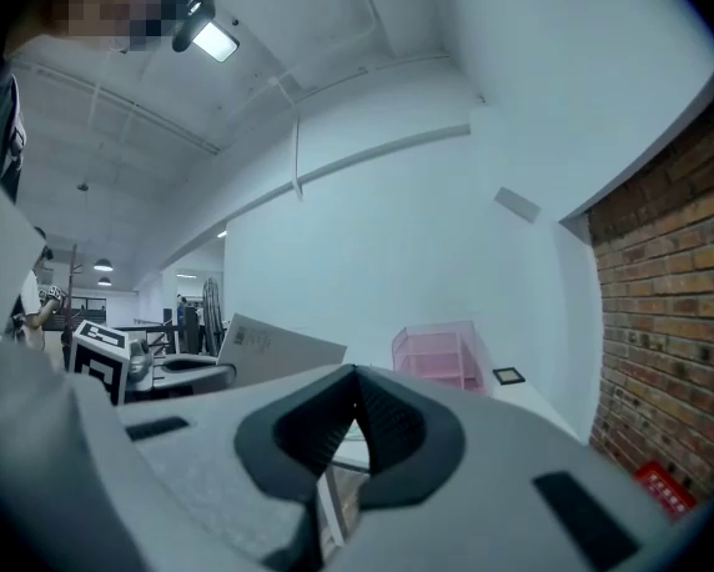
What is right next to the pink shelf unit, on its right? A small dark-framed square object
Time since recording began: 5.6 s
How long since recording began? It has been 5.6 s since recording began.
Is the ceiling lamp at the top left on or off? The ceiling lamp at the top left is on.
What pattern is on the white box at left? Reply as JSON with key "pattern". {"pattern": "black and white square marker"}
What is the depth value of the point located at [277, 349]? Approximately 0.245 metres.
Need the farther of the spot at [467, 355] and the spot at [225, 151] from the camera. The spot at [225, 151].
